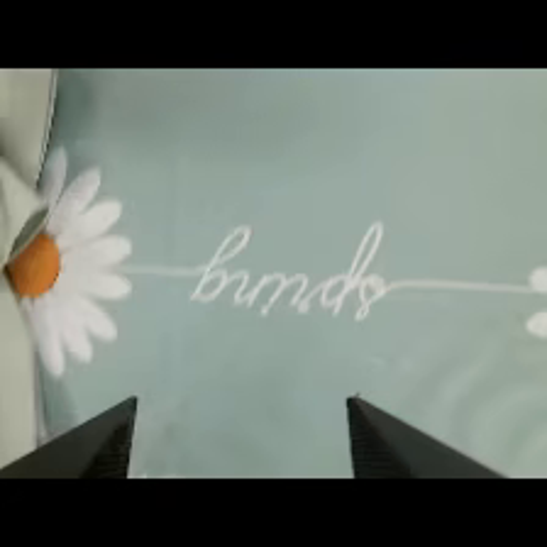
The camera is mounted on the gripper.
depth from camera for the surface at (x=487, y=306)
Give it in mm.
approx. 269 mm
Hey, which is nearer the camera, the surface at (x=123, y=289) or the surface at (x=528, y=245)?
the surface at (x=528, y=245)
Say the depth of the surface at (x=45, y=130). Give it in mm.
approx. 304 mm
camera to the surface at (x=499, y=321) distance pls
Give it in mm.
approx. 269 mm
